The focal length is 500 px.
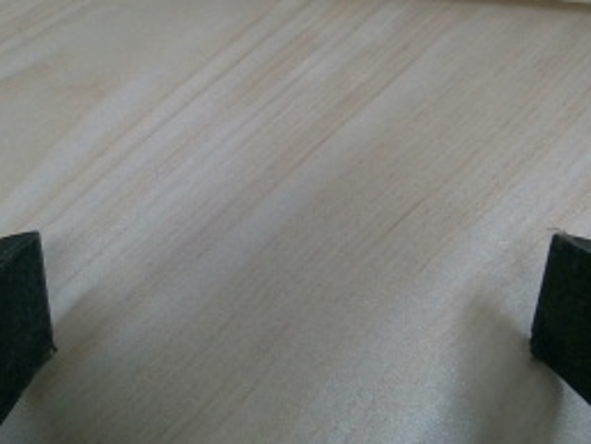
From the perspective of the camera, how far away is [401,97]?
128 mm

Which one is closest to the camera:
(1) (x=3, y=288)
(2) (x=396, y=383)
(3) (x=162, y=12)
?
(1) (x=3, y=288)

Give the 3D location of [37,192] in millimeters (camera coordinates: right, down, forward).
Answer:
(-58, -7, 107)

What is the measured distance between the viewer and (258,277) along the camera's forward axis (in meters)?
0.104

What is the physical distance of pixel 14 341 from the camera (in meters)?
0.070

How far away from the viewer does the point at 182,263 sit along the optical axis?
0.103 metres

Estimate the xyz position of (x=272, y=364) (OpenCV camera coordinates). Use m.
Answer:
(-0.005, 0.027, 0.096)

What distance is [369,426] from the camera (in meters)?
0.093

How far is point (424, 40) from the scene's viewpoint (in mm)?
137

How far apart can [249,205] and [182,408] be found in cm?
4.4

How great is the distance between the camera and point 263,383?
0.095 metres

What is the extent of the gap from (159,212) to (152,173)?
0.034 feet

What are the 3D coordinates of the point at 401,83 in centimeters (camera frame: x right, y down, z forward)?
(2.7, -3.5, 13.0)

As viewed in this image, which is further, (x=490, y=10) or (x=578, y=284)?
(x=490, y=10)

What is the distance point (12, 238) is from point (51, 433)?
0.038 meters

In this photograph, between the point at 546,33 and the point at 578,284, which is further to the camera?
the point at 546,33

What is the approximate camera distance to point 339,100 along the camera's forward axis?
0.413 ft

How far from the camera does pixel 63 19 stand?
0.130m

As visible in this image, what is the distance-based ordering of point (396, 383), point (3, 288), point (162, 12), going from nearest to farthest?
point (3, 288), point (396, 383), point (162, 12)

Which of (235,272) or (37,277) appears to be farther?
(235,272)

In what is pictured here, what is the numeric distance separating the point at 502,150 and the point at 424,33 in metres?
0.040

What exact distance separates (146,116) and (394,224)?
0.064 m

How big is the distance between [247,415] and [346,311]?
28 mm
